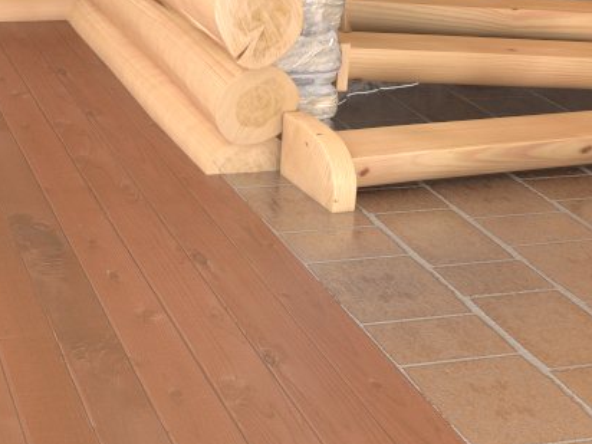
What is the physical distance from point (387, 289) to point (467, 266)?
1.29ft

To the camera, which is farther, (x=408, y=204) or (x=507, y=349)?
(x=408, y=204)

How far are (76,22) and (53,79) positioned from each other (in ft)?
3.90

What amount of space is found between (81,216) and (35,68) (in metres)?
2.26

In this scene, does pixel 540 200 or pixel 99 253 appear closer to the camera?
pixel 99 253

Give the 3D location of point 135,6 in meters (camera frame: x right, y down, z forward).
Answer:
(-0.83, -1.11, 6.67)

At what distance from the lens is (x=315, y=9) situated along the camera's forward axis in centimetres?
532

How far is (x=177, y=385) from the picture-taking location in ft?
11.9

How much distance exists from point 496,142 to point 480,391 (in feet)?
6.19

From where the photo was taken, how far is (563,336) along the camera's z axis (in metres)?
4.10

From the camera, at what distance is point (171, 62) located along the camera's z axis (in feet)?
19.5

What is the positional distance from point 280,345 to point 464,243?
1174mm

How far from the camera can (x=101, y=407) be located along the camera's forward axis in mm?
3481

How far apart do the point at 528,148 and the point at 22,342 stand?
2507mm

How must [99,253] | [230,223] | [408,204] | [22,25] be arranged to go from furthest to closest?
[22,25] > [408,204] > [230,223] > [99,253]

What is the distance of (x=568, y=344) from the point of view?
4047 millimetres

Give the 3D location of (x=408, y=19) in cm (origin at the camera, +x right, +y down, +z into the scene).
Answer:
(54, -97, 620)

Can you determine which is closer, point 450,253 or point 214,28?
point 450,253

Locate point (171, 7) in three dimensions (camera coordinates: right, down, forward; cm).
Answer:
(-62, -105, 635)

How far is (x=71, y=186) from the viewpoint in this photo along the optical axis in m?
5.16

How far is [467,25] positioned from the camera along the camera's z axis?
6.21 meters

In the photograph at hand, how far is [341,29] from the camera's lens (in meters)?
6.22

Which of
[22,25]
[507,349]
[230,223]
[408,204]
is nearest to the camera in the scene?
[507,349]
